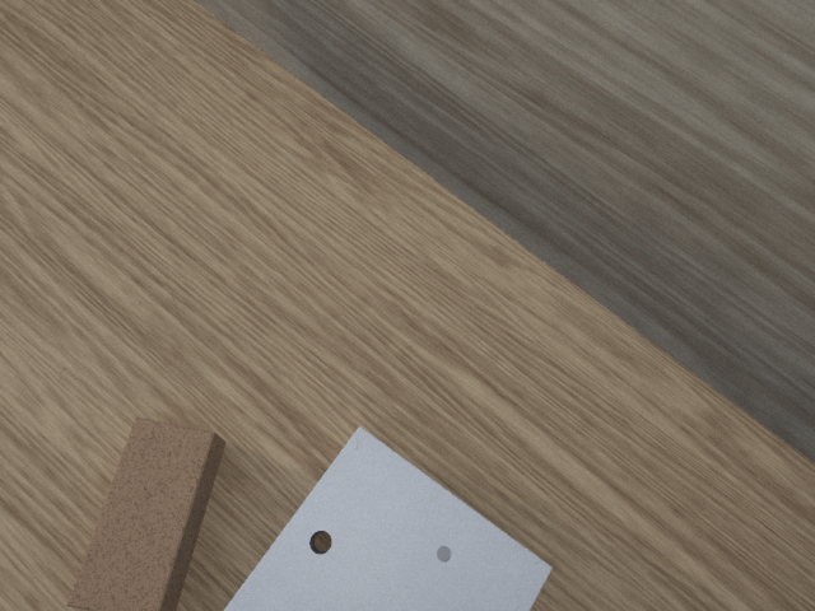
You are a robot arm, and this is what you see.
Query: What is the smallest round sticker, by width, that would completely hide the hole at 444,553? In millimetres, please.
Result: 6
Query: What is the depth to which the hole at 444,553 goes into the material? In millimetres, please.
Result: 5
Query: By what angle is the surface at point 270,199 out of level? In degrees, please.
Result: 0
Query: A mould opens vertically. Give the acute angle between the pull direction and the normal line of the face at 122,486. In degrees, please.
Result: 0
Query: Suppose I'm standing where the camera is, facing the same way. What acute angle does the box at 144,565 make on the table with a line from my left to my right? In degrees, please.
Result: 80
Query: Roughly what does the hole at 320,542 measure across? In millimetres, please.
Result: 9
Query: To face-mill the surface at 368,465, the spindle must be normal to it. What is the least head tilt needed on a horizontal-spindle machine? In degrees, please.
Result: 90
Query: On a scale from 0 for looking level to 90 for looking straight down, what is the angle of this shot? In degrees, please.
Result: 67
